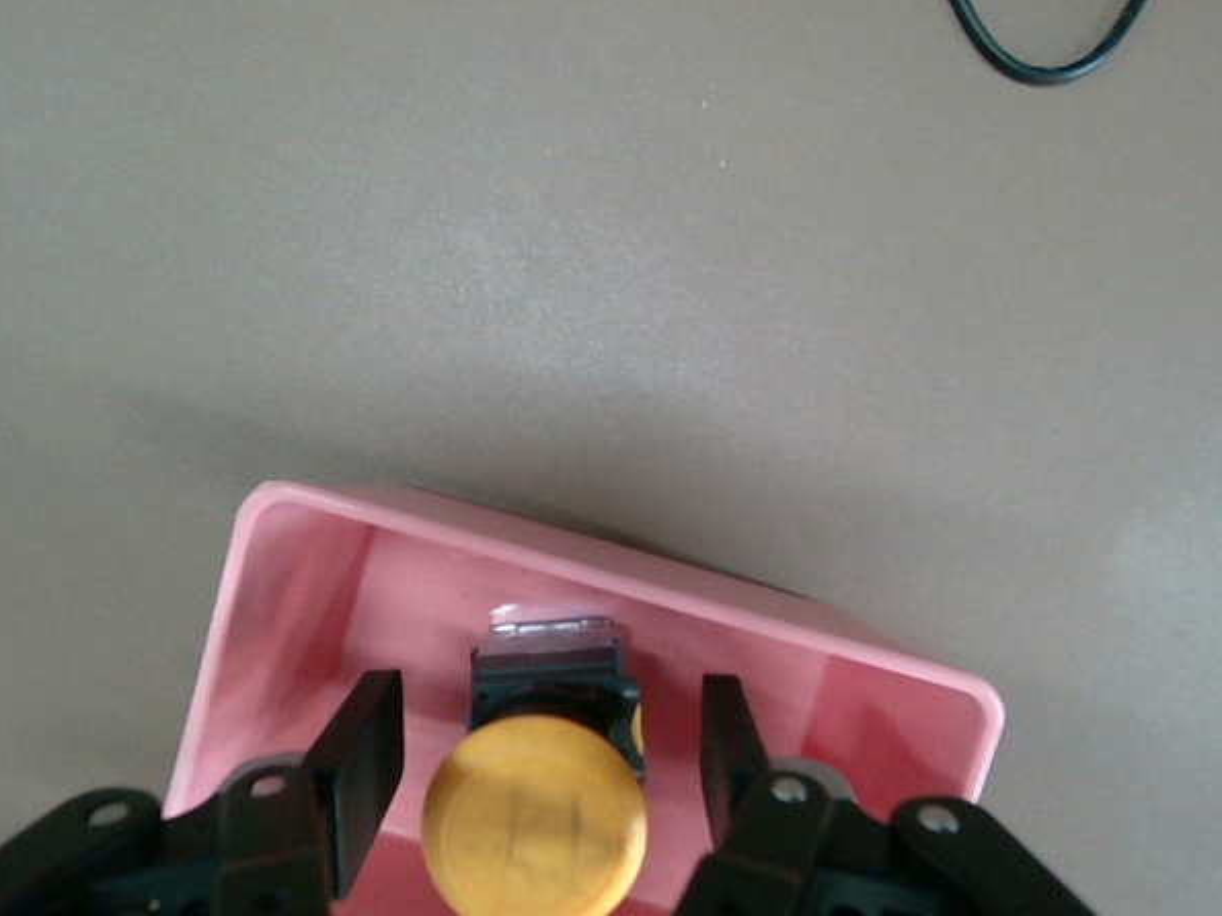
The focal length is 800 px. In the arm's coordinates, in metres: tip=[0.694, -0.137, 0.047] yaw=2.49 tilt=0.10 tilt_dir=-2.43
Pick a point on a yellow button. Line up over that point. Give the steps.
Yellow button: at (537, 818)
Going straight down, the gripper lands at: (556, 715)
Gap right in the picture ≈ -0.003 m
Gap up in the picture ≈ -0.005 m
Picture right, in the arm's axes = (cos(yaw), sin(yaw)) = (cos(2.49), sin(2.49)) = (-0.795, 0.606)
Picture up, in the arm's axes = (-sin(yaw), cos(yaw)) = (-0.606, -0.795)
Move = gap right · picture right + gap up · picture up = -0.003 · (-0.795, 0.606) + (-0.005) · (-0.606, -0.795) = (0.005, 0.002) m
Goal = tip + move = (0.694, -0.137) + (0.005, 0.002) = (0.699, -0.135) m
Length of the move = √(0.005² + 0.002²) = 0.005 m
Lined up already (within 0.02 m)? 0.005 < 0.02, so yes
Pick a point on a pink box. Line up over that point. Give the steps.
Pink box: at (294, 608)
Going straight down, the gripper lands at: (556, 715)
Gap right in the picture ≈ -0.056 m
Gap up in the picture ≈ 0.022 m
Picture right, in the arm's axes = (cos(yaw), sin(yaw)) = (cos(2.49), sin(2.49)) = (-0.795, 0.606)
Picture up, in the arm's axes = (-sin(yaw), cos(yaw)) = (-0.606, -0.795)
Move = gap right · picture right + gap up · picture up = -0.056 · (-0.795, 0.606) + 0.022 · (-0.606, -0.795) = (0.031, -0.051) m
Goal = tip + move = (0.694, -0.137) + (0.031, -0.051) = (0.725, -0.188) m
Length of the move = √(0.031² + (-0.051)²) = 0.060 m
Lined up already (within 0.02 m)? 0.060 ≥ 0.02, so no
